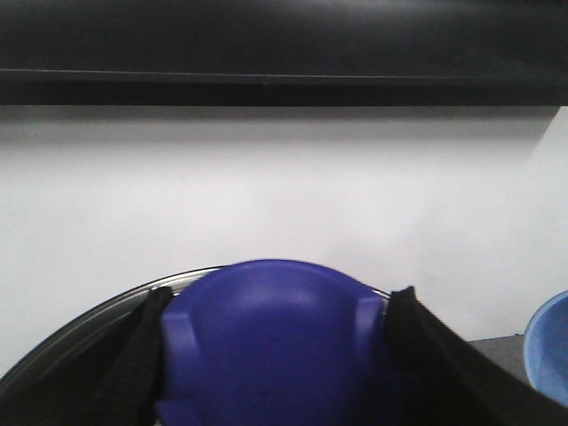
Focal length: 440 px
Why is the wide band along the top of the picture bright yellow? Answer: The band along the top is black, not yellow.
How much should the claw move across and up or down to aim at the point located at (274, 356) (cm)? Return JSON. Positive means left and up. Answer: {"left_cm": 0.2, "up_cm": -0.3}
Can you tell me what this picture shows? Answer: A close-up of a rounded object between dark gripper fingers, with a dark curved rim behind it, a pale panel under a dark band, and part of another rounded object at the right edge.
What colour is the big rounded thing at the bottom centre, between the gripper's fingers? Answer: Dark blue, slightly purple
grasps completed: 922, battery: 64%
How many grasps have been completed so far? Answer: 922 grasps
